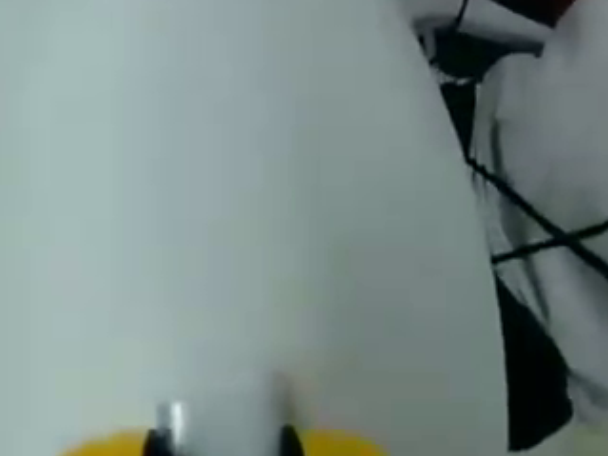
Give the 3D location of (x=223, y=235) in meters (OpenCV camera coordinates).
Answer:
(-0.031, 0.003, 0.151)

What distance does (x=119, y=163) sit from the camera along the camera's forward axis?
15.4 cm

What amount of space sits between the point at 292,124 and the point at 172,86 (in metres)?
0.059

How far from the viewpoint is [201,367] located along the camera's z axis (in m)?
0.132

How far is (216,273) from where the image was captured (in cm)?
14.5

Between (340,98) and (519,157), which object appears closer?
(340,98)

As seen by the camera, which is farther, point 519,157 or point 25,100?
point 519,157

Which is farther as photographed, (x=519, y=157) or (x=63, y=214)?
(x=519, y=157)

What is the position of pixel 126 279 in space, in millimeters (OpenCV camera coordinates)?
(-65, 19, 138)

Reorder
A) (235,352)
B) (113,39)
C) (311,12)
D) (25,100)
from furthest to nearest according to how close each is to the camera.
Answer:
(311,12)
(113,39)
(25,100)
(235,352)

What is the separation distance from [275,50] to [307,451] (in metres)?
0.178

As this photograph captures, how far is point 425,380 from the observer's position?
14.6 centimetres

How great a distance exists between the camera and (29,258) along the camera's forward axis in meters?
0.132

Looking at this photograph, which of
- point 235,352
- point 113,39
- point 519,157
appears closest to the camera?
point 235,352

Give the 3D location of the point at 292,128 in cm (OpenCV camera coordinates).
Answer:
(-0.4, -4.4, 17.4)

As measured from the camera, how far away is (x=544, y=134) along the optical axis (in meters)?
0.278

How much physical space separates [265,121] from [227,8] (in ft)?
0.271

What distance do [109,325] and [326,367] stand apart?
82 mm

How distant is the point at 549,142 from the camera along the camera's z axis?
0.270m

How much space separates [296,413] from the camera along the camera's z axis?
0.133 m

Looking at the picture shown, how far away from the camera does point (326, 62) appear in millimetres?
193

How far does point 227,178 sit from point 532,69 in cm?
35.6

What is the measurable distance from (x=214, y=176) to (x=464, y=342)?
0.125m
